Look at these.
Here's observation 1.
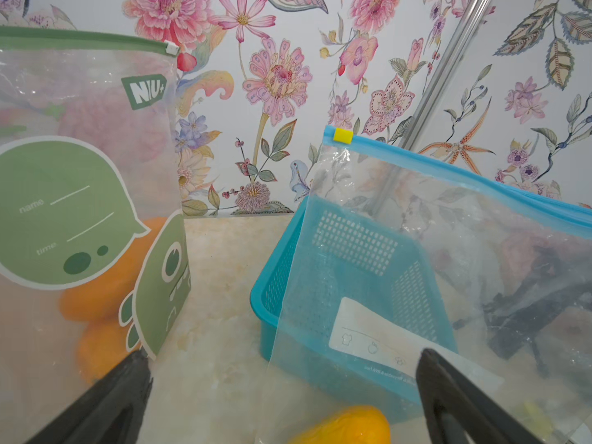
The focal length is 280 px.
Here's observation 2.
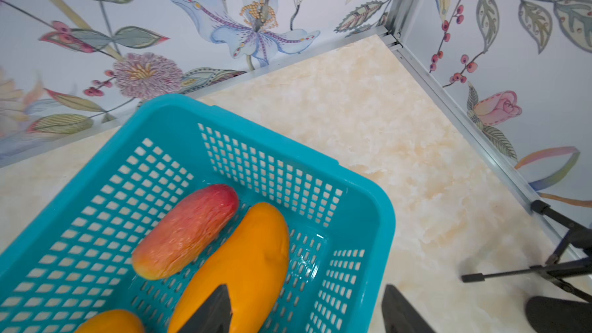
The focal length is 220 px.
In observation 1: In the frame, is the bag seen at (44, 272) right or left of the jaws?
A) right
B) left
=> B)
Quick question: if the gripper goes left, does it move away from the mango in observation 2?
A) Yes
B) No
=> B)
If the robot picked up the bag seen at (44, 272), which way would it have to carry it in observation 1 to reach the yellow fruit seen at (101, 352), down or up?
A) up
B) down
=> B)
